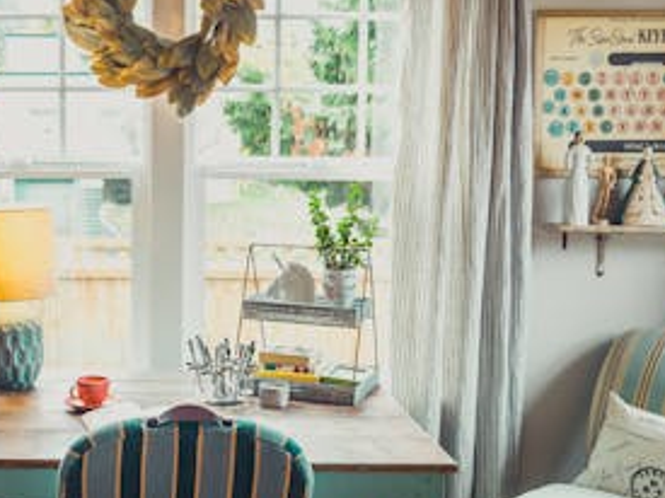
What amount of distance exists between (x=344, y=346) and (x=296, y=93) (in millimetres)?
862

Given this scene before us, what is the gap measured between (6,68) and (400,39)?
1.26 m

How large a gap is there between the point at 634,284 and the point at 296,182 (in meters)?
1.12

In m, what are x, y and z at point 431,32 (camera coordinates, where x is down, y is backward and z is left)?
(-0.66, -3.32, -0.29)

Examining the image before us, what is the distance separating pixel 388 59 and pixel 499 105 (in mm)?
417

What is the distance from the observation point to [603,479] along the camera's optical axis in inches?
123

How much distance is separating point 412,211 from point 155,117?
86 centimetres

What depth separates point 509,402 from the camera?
3.41m

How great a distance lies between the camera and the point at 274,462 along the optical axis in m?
1.99

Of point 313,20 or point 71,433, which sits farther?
point 313,20

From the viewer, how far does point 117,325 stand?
3.47 metres

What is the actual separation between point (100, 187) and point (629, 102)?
5.52ft

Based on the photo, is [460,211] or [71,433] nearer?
[71,433]

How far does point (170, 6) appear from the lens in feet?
10.8

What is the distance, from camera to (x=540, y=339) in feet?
11.6

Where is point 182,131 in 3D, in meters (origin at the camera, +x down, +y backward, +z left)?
(-0.37, -3.36, 0.48)

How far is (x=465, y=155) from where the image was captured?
10.9 ft

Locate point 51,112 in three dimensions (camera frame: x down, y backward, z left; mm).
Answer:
(-449, -3375, 914)

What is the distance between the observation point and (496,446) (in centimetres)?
342

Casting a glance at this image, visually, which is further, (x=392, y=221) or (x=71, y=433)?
(x=392, y=221)

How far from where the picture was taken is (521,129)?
11.0 ft
